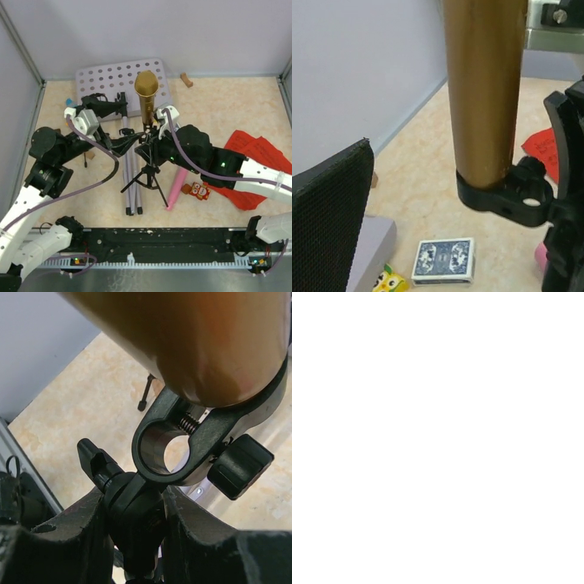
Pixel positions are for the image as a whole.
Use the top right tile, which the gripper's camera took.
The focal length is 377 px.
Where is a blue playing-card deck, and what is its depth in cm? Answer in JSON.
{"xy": [444, 260], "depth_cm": 55.7}
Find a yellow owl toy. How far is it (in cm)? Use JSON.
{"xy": [387, 287], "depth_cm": 54.0}
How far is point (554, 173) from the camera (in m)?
0.66
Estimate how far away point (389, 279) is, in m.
0.55
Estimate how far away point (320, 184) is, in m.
0.10
